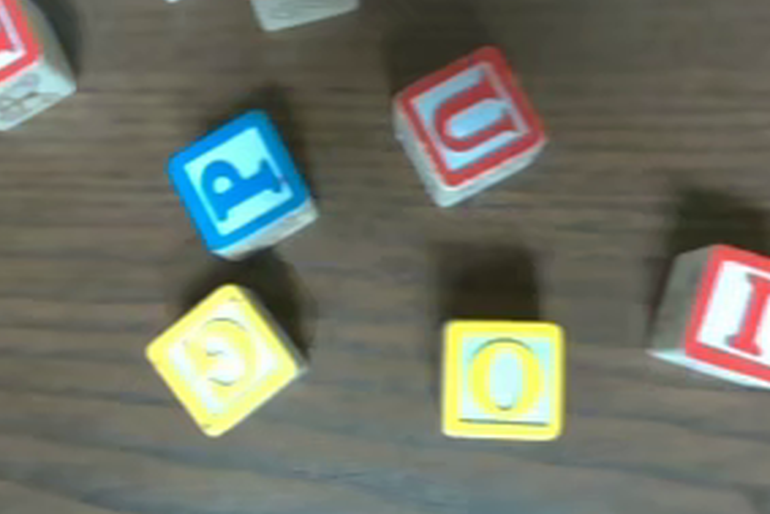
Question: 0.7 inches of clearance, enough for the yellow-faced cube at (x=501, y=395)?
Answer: nope

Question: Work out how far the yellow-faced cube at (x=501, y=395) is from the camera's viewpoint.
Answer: 22.6 centimetres

